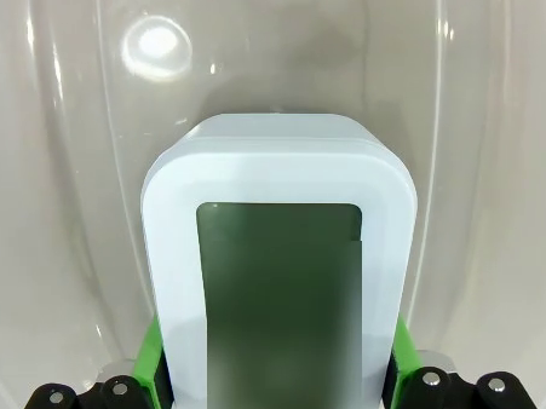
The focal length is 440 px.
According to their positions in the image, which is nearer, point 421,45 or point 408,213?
point 408,213

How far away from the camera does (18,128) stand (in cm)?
14.2

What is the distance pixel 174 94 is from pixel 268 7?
4.3cm

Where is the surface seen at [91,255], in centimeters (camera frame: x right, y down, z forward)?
(-7.6, 2.2, 17.3)

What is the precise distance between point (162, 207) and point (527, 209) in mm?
141

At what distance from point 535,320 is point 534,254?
0.04 meters

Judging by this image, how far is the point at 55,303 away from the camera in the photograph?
18.2 cm

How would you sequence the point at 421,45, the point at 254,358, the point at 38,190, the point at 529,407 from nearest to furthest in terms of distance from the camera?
the point at 529,407, the point at 254,358, the point at 421,45, the point at 38,190

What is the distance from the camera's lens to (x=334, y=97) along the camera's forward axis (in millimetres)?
144

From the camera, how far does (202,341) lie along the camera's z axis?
109 mm

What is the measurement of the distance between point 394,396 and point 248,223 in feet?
0.20

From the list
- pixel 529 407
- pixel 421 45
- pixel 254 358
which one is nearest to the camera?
pixel 529 407

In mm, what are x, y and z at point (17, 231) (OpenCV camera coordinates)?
(-107, 12, 164)

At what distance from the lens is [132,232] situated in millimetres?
170

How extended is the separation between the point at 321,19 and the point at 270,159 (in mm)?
66

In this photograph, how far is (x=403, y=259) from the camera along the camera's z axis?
10.0 centimetres

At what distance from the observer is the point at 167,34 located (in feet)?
0.44

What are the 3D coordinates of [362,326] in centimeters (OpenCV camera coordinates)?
(2.2, 3.1, 10.7)

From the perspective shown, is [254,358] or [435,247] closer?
[254,358]

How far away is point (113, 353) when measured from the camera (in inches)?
7.80

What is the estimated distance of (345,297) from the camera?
0.10 metres

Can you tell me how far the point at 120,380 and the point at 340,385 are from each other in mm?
59

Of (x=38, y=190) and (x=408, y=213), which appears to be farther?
(x=38, y=190)
